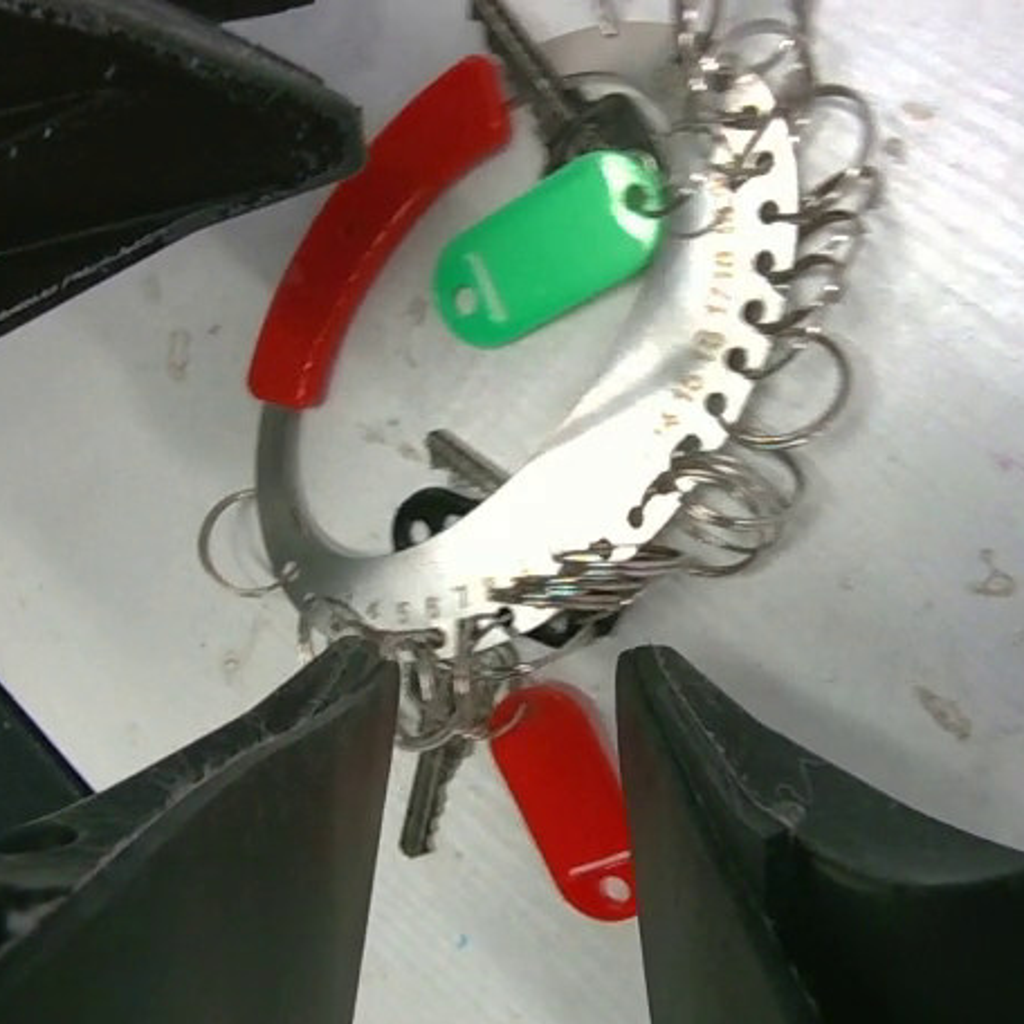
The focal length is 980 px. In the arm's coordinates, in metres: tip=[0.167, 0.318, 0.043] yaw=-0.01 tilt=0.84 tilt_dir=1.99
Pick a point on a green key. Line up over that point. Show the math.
Green key: pixel (564, 241)
Where the gripper would land: (584, 613)
Gap right in the picture ≈ -0.005 m
Gap up in the picture ≈ 0.068 m
Picture right, in the arm's axes = (cos(yaw), sin(yaw)) = (cos(-0.01), sin(-0.01)) = (1.000, -0.010)
Picture up, in the arm's axes = (-sin(yaw), cos(yaw)) = (0.010, 1.000)
Move = gap right × picture right + gap up × picture up = -0.005 × (1.000, -0.010) + 0.068 × (0.010, 1.000) = (-0.004, 0.068) m
Goal = tip + move = (0.167, 0.318) + (-0.004, 0.068) = (0.163, 0.386) m
Distance to move = √((-0.004)² + 0.068²) = 0.068 m
Lined up already (within 0.02 m)? 0.068 ≥ 0.02, so no
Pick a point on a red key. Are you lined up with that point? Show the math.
Red key: pixel (551, 753)
Where the gripper would land: (584, 613)
Gap right in the picture ≈ -0.007 m
Gap up in the picture ≈ -0.028 m
Picture right, in the arm's axes = (cos(yaw), sin(yaw)) = (cos(-0.01), sin(-0.01)) = (1.000, -0.010)
Picture up, in the arm's axes = (-sin(yaw), cos(yaw)) = (0.010, 1.000)
Move = gap right × picture right + gap up × picture up = -0.007 × (1.000, -0.010) + (-0.028) × (0.010, 1.000) = (-0.007, -0.028) m
Goal = tip + move = (0.167, 0.318) + (-0.007, -0.028) = (0.160, 0.290) m
Distance to move = √((-0.007)² + (-0.028)²) = 0.029 m
Lined up (within 0.02 m)? 0.029 ≥ 0.02, so no
